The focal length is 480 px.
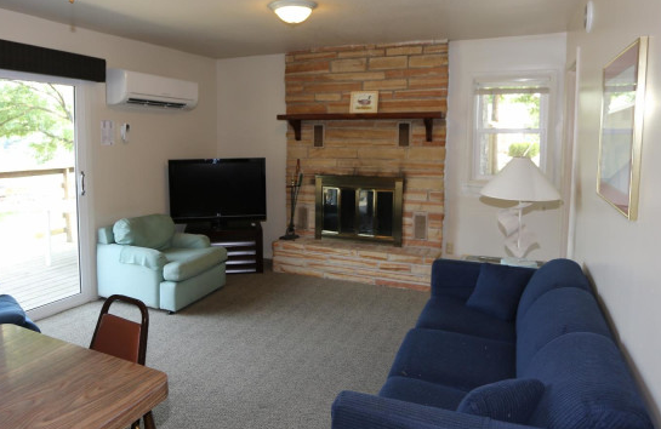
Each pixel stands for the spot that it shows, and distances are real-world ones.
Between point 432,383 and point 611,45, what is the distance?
176 cm

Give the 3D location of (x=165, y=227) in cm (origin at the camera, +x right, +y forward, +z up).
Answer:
(-168, 479, -13)

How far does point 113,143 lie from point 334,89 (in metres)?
2.45

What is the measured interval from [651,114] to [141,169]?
4448 mm

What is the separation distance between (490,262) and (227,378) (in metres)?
2.01

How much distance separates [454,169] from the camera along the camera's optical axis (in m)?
5.25

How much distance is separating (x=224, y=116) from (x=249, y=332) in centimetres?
322

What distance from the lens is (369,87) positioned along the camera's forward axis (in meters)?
5.26

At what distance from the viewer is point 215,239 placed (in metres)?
5.19

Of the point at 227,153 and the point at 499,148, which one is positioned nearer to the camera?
the point at 499,148

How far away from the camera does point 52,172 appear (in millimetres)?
4009

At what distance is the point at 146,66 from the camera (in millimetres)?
4819

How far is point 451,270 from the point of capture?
3.36 meters

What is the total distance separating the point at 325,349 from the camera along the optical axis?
358 centimetres

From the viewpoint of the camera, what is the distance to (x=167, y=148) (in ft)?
17.2

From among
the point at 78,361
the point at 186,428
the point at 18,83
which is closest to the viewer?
the point at 78,361

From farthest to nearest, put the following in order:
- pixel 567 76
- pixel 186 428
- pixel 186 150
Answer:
pixel 186 150 → pixel 567 76 → pixel 186 428

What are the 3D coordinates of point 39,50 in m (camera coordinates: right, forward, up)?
(-2.31, 3.56, 1.30)

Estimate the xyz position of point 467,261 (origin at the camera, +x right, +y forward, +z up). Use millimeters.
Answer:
(951, 3537, -319)

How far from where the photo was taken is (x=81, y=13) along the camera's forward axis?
3.56m

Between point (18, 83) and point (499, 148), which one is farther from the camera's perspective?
point (499, 148)

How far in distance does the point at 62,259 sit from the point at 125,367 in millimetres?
2985

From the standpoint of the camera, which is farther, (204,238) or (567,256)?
(204,238)
